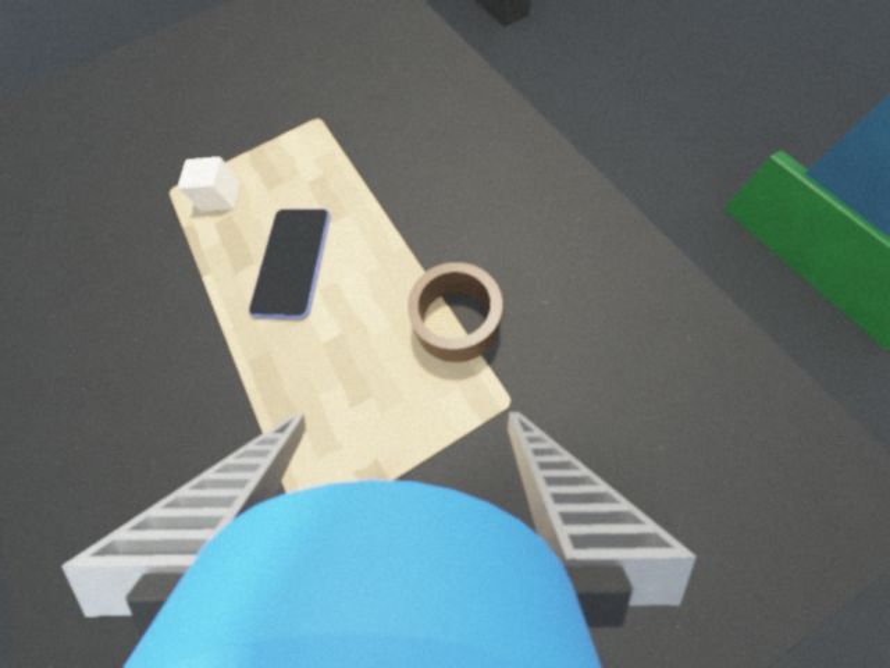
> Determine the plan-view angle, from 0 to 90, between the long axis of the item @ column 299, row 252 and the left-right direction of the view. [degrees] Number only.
86
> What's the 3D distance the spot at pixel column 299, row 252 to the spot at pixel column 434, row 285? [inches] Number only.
7.4
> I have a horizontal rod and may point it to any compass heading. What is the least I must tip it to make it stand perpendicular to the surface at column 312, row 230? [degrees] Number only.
90
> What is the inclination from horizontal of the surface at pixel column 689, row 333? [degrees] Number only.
0
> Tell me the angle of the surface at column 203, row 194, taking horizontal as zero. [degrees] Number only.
89
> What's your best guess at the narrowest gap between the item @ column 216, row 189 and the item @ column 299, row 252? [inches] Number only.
2.6
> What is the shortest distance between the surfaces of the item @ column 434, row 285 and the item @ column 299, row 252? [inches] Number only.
5.0
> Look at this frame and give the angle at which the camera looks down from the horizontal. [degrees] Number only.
68
